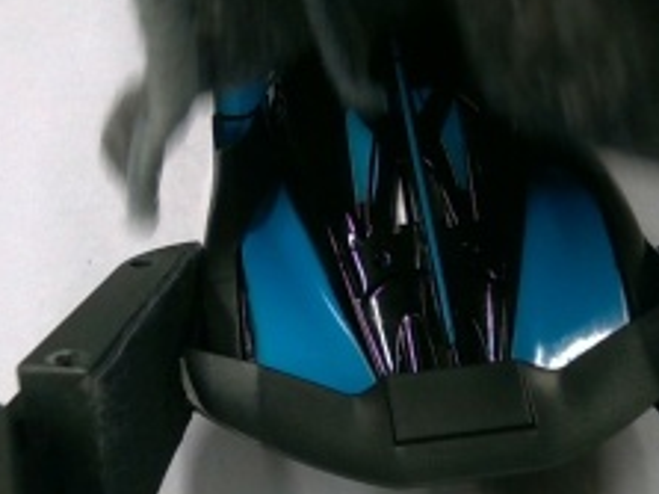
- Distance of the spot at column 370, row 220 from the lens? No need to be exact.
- About 8 cm.
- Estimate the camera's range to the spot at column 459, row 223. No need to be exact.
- About 8 cm.
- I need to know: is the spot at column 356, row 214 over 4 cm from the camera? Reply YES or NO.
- YES.
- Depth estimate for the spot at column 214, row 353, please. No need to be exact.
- About 8 cm.
